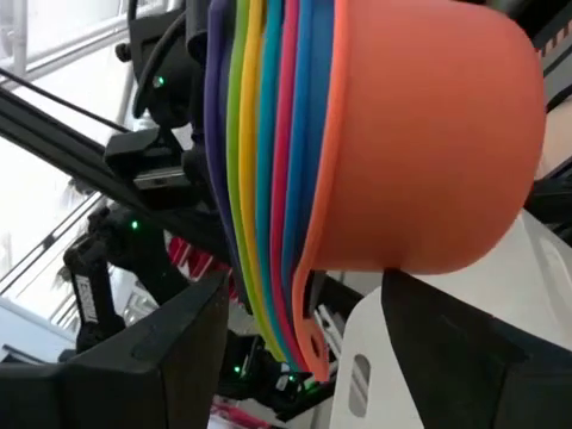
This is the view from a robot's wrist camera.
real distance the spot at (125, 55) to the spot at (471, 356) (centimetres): 26
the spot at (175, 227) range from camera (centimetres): 35
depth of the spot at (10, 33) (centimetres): 230
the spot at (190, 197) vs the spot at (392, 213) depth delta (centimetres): 14
